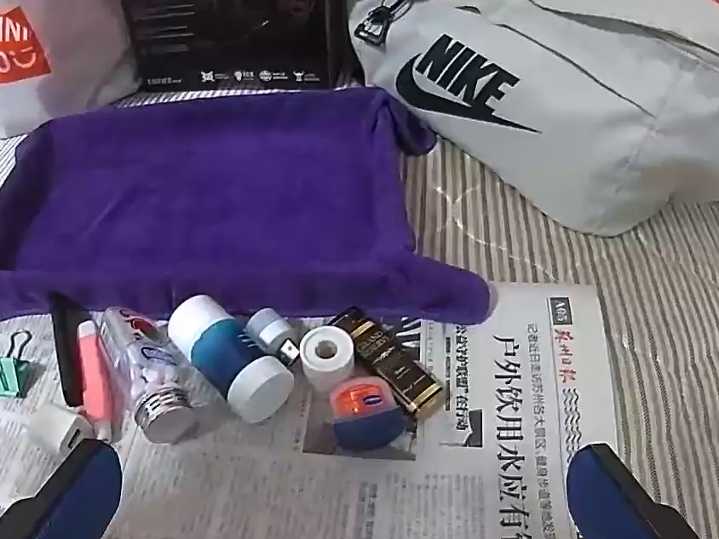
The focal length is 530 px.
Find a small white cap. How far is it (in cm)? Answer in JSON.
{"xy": [265, 382], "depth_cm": 26.4}
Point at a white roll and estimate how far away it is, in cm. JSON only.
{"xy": [326, 347], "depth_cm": 28.8}
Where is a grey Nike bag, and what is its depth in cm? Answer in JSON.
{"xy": [549, 48], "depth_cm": 31.3}
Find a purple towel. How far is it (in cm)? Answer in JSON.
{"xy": [250, 202], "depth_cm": 39.4}
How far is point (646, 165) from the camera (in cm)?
29.5
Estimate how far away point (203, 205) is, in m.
0.394
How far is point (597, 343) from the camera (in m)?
0.295
